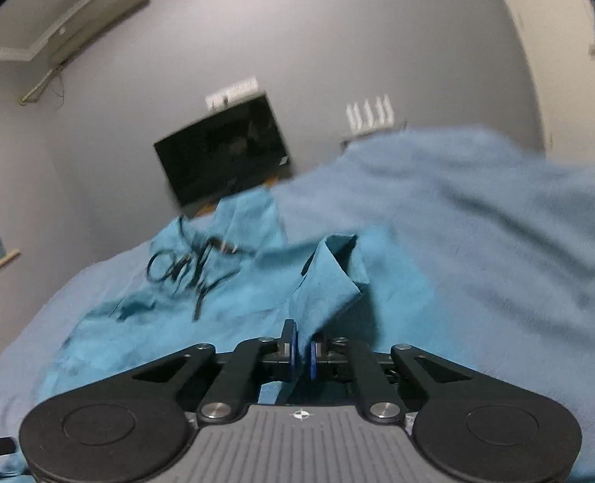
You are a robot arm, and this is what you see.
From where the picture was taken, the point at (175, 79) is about 162 cm away.
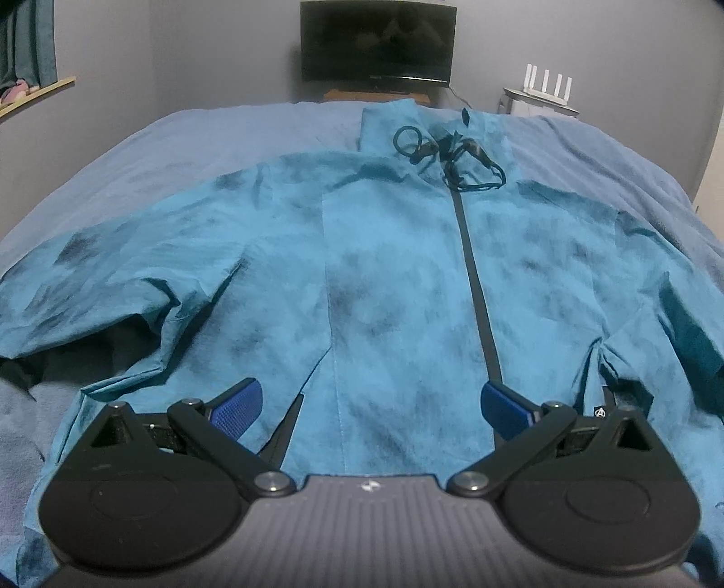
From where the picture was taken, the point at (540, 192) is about 47 cm away.
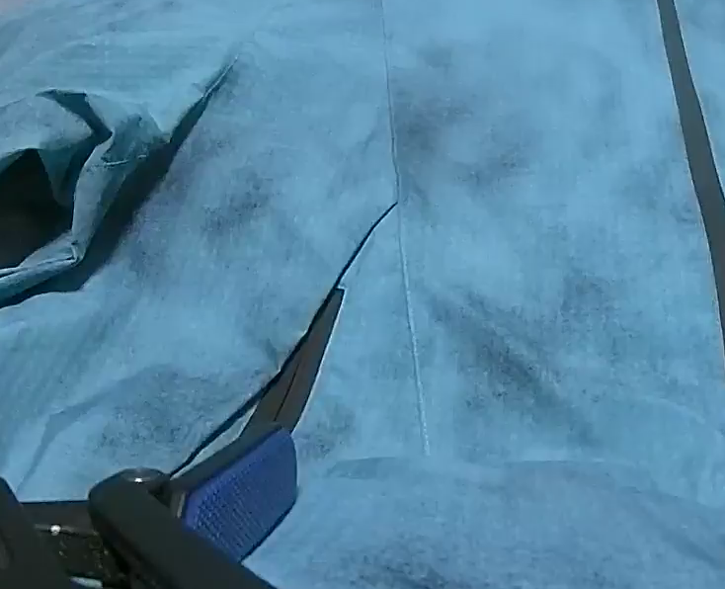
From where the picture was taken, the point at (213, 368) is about 29 cm away.
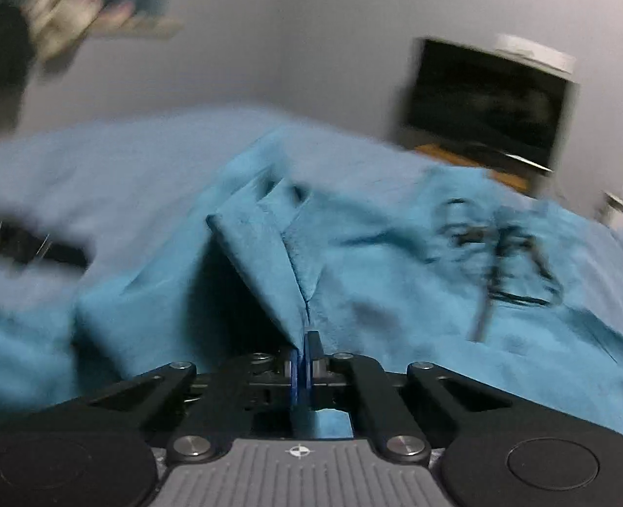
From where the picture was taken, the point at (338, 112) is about 203 cm away.
